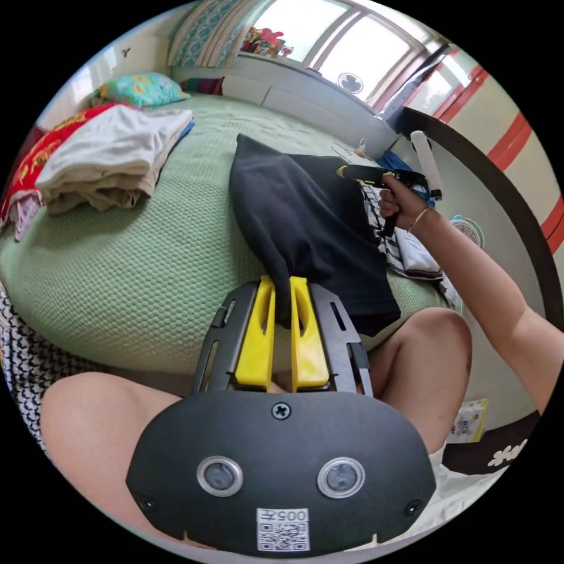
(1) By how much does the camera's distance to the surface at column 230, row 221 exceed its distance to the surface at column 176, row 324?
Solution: The surface at column 230, row 221 is farther by 72 mm.
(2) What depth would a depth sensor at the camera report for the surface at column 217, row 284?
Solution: I'd estimate 203 mm.
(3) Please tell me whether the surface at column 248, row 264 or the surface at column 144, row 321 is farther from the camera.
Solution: The surface at column 248, row 264, I'd say.
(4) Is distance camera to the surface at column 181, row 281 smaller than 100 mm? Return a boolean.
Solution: False
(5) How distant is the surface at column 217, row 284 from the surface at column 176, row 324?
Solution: That's roughly 72 mm.
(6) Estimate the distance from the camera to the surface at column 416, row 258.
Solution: Estimated at 367 mm.
